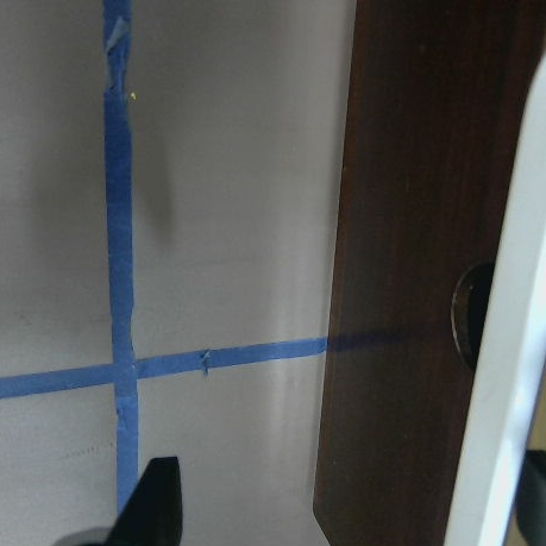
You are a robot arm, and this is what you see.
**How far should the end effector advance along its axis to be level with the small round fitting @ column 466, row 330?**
2.9 cm.

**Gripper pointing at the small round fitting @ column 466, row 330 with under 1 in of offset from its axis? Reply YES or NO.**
NO.

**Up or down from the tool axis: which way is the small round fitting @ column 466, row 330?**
Up.

